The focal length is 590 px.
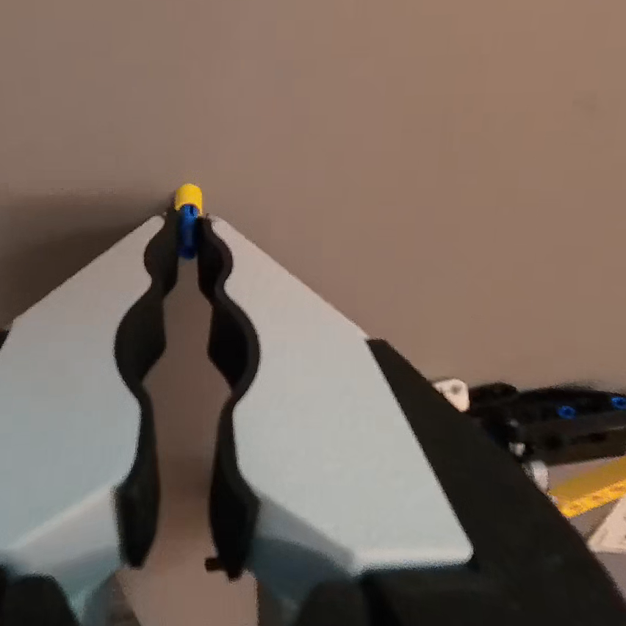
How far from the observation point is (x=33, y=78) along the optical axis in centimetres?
12.6

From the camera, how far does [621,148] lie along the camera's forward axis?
0.550ft

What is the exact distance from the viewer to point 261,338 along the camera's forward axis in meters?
0.095

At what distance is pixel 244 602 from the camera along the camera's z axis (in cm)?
32.6

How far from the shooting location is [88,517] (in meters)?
0.065

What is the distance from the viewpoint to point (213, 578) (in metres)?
0.304

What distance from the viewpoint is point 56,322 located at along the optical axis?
9.0 cm
